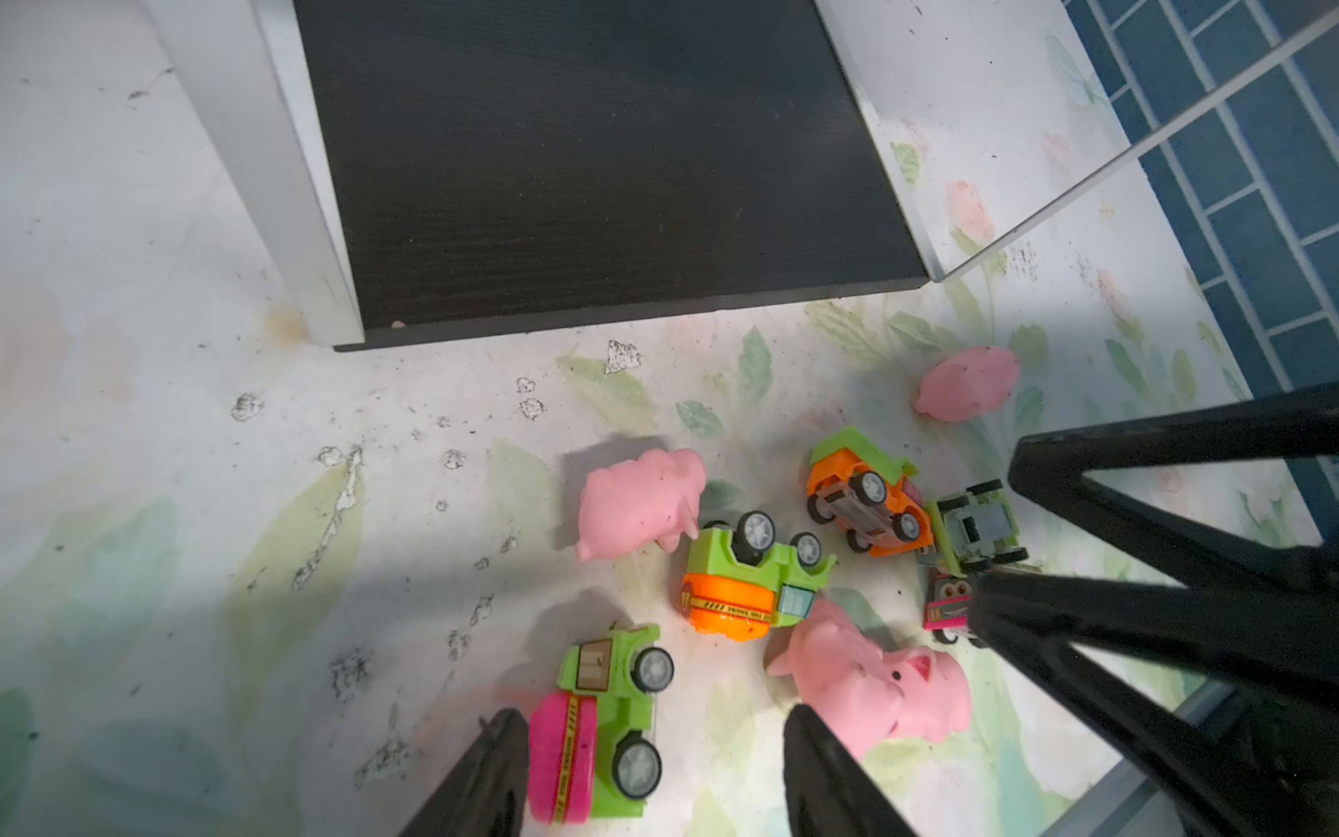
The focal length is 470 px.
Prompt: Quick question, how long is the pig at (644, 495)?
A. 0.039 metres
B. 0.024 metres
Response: A

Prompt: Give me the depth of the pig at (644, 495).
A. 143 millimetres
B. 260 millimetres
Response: A

